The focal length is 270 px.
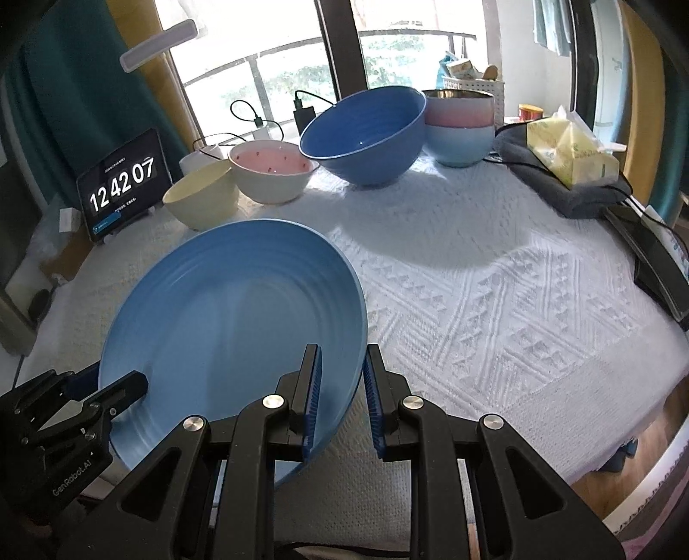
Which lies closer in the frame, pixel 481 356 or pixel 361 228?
pixel 481 356

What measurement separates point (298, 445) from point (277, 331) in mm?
105

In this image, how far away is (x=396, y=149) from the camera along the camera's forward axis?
0.239 metres

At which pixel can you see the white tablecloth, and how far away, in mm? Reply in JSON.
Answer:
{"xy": [495, 280], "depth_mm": 186}

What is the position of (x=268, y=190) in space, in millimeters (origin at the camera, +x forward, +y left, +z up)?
(290, 85, 107)

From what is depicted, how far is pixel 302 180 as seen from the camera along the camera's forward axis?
0.296m

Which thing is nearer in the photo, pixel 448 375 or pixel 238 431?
pixel 238 431

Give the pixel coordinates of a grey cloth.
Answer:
[568, 198]

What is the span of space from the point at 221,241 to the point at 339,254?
105mm

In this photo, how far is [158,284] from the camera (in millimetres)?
181

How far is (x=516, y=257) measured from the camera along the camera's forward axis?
0.195 m

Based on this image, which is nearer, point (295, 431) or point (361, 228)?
point (295, 431)

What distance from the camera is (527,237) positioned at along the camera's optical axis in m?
0.207

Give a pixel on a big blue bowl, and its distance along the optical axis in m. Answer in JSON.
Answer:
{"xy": [366, 134], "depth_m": 0.335}

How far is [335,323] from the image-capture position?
14.8cm

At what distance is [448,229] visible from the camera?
0.238 meters

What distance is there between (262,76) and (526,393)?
2150mm

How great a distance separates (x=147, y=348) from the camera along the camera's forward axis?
159 millimetres

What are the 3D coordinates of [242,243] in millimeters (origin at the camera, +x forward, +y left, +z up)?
(199, 78, 30)

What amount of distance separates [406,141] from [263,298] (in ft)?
0.661
